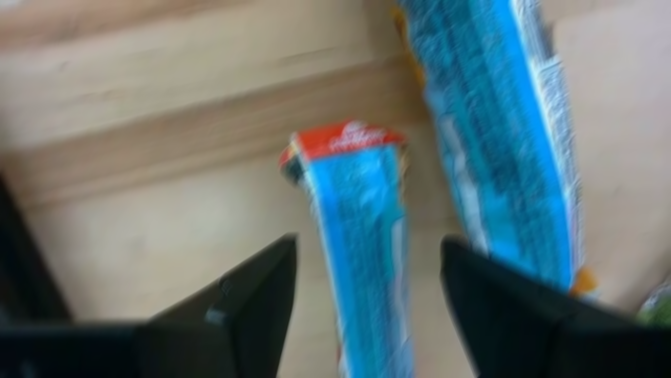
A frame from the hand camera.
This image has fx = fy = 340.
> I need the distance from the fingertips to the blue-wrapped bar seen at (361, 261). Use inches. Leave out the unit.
0.7
